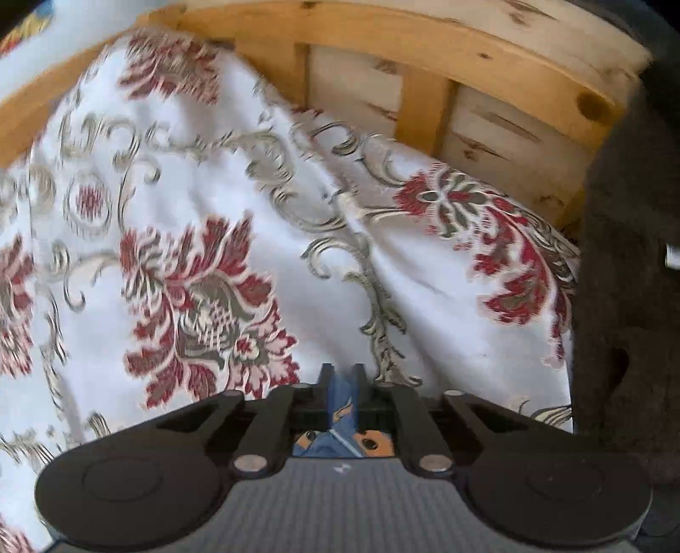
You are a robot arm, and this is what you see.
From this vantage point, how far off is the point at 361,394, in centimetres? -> 9.9 cm
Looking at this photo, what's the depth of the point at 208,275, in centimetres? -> 20.6 cm
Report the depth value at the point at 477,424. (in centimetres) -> 6.9 cm
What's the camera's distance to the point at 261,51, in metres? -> 0.315 m
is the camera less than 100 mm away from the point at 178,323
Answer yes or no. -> no
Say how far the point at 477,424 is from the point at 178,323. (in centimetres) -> 19.8 cm
